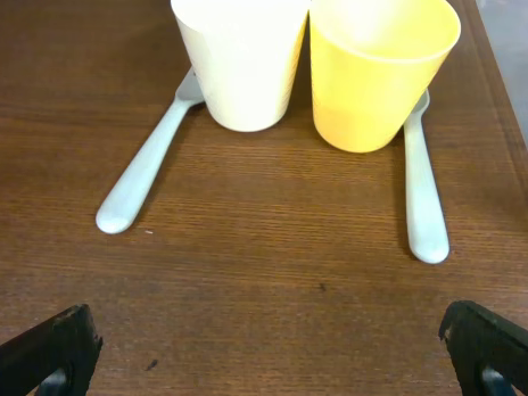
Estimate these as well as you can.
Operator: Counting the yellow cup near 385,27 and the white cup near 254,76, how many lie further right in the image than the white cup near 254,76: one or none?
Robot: One
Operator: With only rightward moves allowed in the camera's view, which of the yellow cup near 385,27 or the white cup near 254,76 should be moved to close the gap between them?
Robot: The white cup
